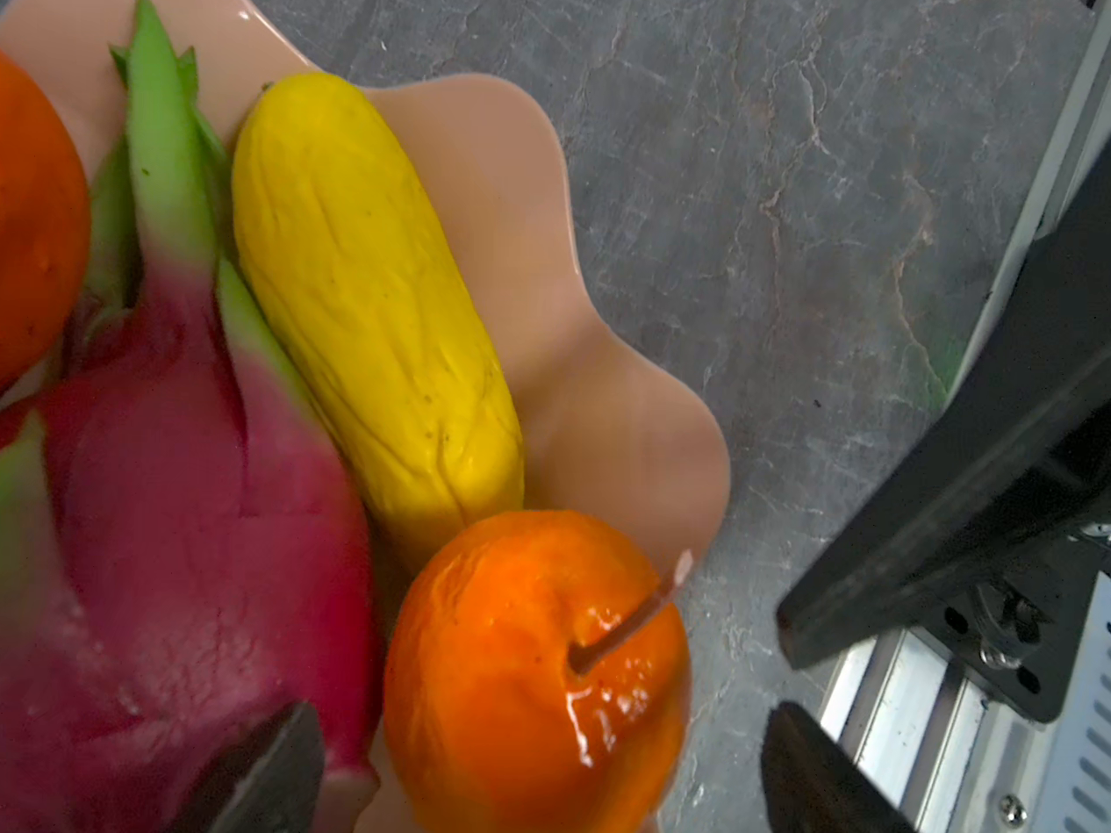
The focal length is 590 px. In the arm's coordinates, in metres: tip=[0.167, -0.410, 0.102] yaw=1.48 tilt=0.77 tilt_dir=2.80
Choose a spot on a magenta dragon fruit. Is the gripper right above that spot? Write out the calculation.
Magenta dragon fruit: at (118, 595)
Going straight down, the gripper lands at: (519, 736)
Error right in the image ≈ -0.062 m
Error up in the image ≈ 0.022 m
Image right, in the arm's axes = (cos(yaw), sin(yaw)) = (cos(1.48), sin(1.48)) = (0.091, 0.996)
Image up, in the arm's axes = (-sin(yaw), cos(yaw)) = (-0.996, 0.091)
Move = error right · image right + error up · image up = -0.062 · (0.091, 0.996) + 0.022 · (-0.996, 0.091) = (-0.028, -0.060) m
Target = tip + move = (0.167, -0.410) + (-0.028, -0.060) = (0.139, -0.470) m
Length of the move = √((-0.028)² + (-0.060)²) = 0.066 m
Lined up (within 0.02 m)? 0.066 ≥ 0.02, so no
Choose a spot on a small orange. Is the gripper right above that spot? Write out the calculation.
Small orange: at (534, 753)
Going straight down, the gripper lands at: (519, 736)
Error right in the image ≈ 0.003 m
Error up in the image ≈ -0.003 m
Image right, in the arm's axes = (cos(yaw), sin(yaw)) = (cos(1.48), sin(1.48)) = (0.091, 0.996)
Image up, in the arm's axes = (-sin(yaw), cos(yaw)) = (-0.996, 0.091)
Move = error right · image right + error up · image up = 0.003 · (0.091, 0.996) + (-0.003) · (-0.996, 0.091) = (0.003, 0.003) m
Target = tip + move = (0.167, -0.410) + (0.003, 0.003) = (0.170, -0.407) m
Length of the move = √(0.003² + 0.003²) = 0.004 m
Lined up (within 0.02 m)? 0.004 < 0.02, so yes
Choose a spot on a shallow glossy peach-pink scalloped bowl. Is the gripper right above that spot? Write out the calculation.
Shallow glossy peach-pink scalloped bowl: at (627, 456)
Going straight down, the gripper lands at: (519, 736)
Error right in the image ≈ 0.036 m
Error up in the image ≈ 0.054 m
Image right, in the arm's axes = (cos(yaw), sin(yaw)) = (cos(1.48), sin(1.48)) = (0.091, 0.996)
Image up, in the arm's axes = (-sin(yaw), cos(yaw)) = (-0.996, 0.091)
Move = error right · image right + error up · image up = 0.036 · (0.091, 0.996) + 0.054 · (-0.996, 0.091) = (-0.051, 0.041) m
Target = tip + move = (0.167, -0.410) + (-0.051, 0.041) = (0.116, -0.369) m
Length of the move = √((-0.051)² + 0.041²) = 0.065 m
Lined up (within 0.02 m)? 0.065 ≥ 0.02, so no
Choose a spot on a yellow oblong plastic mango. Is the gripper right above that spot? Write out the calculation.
Yellow oblong plastic mango: at (347, 262)
Going straight down, the gripper lands at: (519, 736)
Error right in the image ≈ -0.035 m
Error up in the image ≈ 0.086 m
Image right, in the arm's axes = (cos(yaw), sin(yaw)) = (cos(1.48), sin(1.48)) = (0.091, 0.996)
Image up, in the arm's axes = (-sin(yaw), cos(yaw)) = (-0.996, 0.091)
Move = error right · image right + error up · image up = -0.035 · (0.091, 0.996) + 0.086 · (-0.996, 0.091) = (-0.089, -0.027) m
Target = tip + move = (0.167, -0.410) + (-0.089, -0.027) = (0.078, -0.437) m
Length of the move = √((-0.089)² + (-0.027)²) = 0.093 m
Lined up (within 0.02 m)? 0.093 ≥ 0.02, so no
